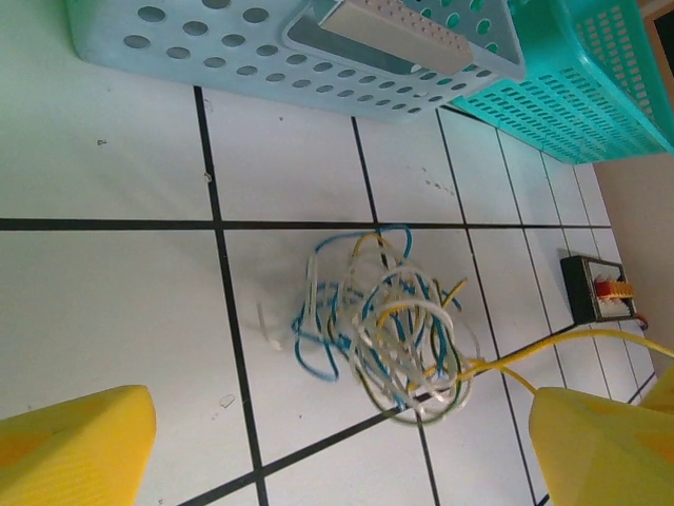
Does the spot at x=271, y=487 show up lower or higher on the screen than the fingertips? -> Lower
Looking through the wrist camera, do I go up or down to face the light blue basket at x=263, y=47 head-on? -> Up
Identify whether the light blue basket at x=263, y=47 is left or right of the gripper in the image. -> Left
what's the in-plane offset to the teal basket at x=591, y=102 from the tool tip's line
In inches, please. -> 7.6 in to the right; 1.4 in up
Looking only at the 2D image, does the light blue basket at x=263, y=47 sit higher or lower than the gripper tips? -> Higher
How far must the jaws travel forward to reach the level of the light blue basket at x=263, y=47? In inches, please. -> 4.3 in
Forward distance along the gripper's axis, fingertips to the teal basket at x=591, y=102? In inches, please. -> 10.5 in
